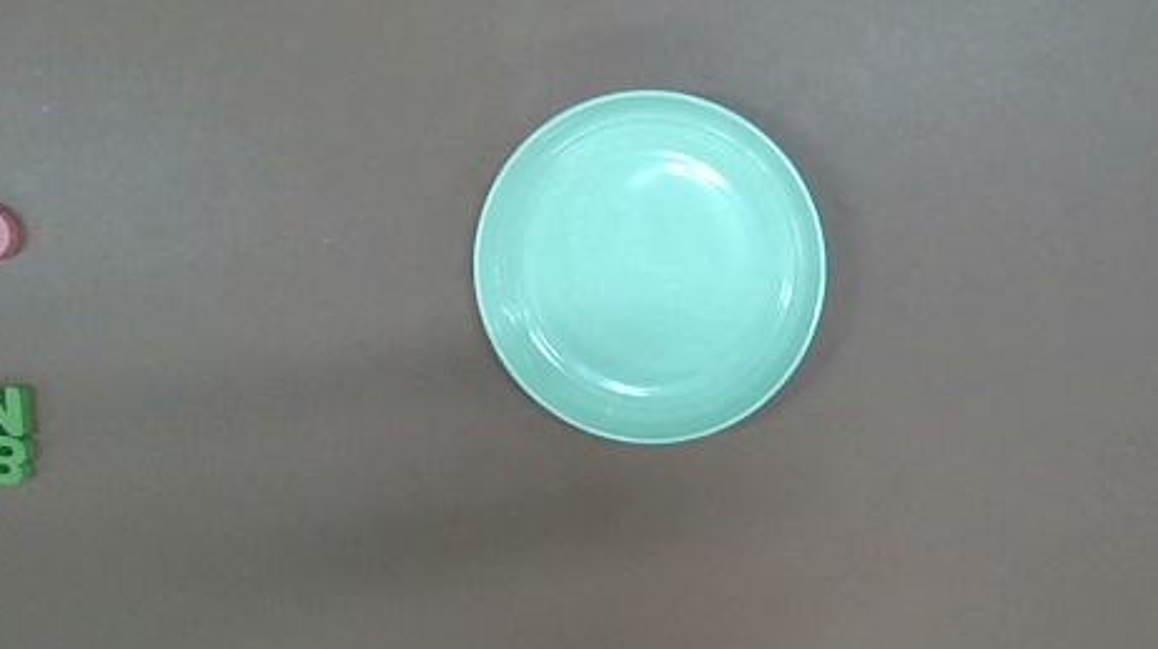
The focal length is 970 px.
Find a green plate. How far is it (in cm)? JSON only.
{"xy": [650, 269], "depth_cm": 56.9}
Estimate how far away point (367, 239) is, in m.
0.570
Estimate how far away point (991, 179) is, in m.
0.558
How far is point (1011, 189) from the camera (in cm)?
55.8
